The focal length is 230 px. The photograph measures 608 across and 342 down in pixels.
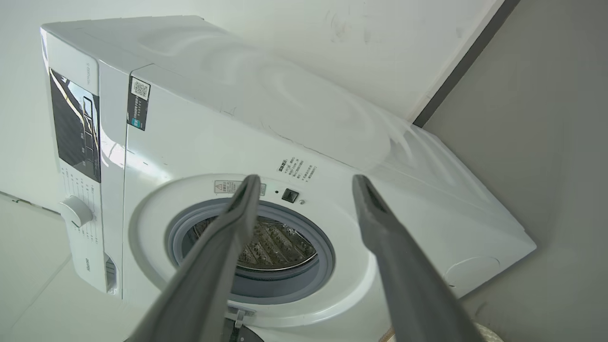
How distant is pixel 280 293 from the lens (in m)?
0.565

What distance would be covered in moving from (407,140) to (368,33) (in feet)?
1.322

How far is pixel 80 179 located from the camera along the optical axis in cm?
36.7

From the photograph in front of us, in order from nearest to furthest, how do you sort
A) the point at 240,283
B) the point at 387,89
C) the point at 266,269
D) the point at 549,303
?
the point at 549,303 → the point at 240,283 → the point at 266,269 → the point at 387,89

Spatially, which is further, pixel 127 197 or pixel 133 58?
pixel 127 197

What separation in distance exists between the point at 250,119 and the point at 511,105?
26.98 inches

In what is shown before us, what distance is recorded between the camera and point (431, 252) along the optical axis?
16.21 inches

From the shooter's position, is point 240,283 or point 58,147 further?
point 240,283

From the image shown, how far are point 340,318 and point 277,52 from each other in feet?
2.665

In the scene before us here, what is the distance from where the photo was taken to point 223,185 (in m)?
0.370

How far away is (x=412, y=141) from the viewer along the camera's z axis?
60.8cm

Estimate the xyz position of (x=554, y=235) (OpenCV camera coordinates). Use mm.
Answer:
(470, 126, 409)

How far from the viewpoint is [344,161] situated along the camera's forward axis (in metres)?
0.325

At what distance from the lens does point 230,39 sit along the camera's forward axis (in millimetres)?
578

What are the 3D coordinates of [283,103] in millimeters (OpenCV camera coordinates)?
(-32, -109, 394)

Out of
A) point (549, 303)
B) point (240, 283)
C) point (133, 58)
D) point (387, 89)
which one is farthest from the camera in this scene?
point (387, 89)

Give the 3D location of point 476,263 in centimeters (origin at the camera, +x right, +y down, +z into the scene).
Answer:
(33.0, 18.0, 43.1)

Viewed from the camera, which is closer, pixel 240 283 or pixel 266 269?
pixel 240 283

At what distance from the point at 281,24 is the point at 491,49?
67.3 cm

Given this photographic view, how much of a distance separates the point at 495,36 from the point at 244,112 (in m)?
0.881

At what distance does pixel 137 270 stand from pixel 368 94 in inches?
33.72

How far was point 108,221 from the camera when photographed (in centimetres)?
41.1

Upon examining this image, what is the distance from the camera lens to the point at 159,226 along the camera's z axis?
43.0 centimetres
